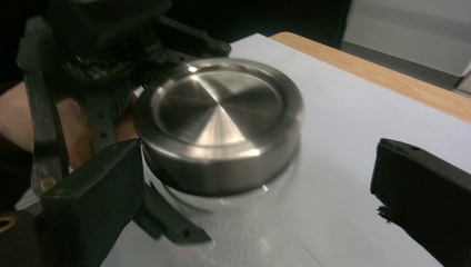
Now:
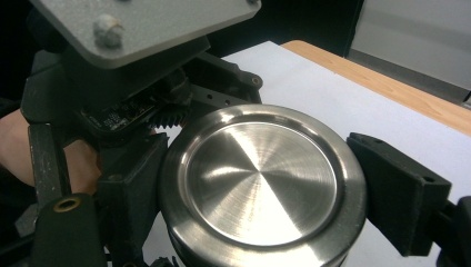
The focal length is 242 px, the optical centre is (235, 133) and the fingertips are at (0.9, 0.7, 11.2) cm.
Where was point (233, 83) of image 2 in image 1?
[205, 50]
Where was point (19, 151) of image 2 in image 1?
[18, 119]
